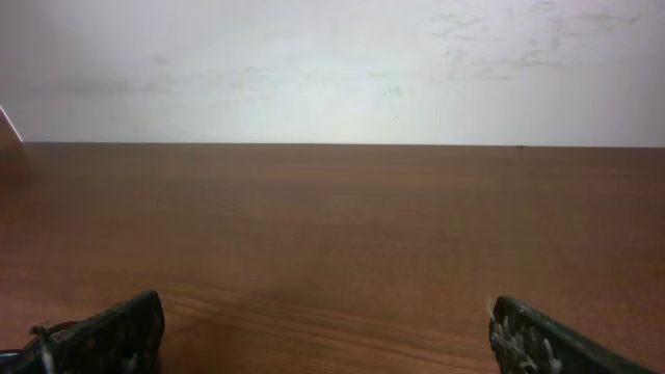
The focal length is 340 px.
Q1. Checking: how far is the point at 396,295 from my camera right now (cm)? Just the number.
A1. 31.7

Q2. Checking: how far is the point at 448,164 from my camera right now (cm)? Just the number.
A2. 53.8

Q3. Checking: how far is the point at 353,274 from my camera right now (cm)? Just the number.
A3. 34.6

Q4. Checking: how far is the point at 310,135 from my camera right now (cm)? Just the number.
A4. 66.3

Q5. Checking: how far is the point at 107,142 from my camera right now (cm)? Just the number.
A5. 80.6

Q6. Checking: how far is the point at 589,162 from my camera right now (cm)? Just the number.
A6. 50.0

